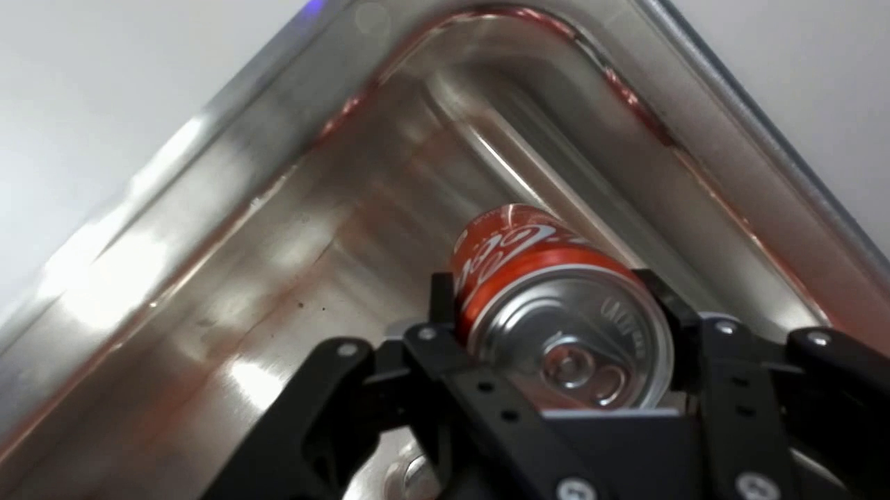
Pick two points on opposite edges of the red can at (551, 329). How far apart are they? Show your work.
Physical span ≈ 4.2 cm
Opposite edges: (520, 376), (604, 252)
Span in pixels = sqrt((604 - 520)^2 + (376 - 252)^2) = 150 px
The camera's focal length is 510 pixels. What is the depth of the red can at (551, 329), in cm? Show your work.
Distance = focal length * physical span / span in pixels = 510 * 4.2 / 150 = 14.3 cm
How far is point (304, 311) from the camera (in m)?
0.29
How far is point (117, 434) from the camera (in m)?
0.29
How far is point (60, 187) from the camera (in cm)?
17.6
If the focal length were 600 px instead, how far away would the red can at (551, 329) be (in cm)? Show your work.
Distance = focal length * physical span / span in pixels = 600 * 4.2 / 150 = 16.8 cm
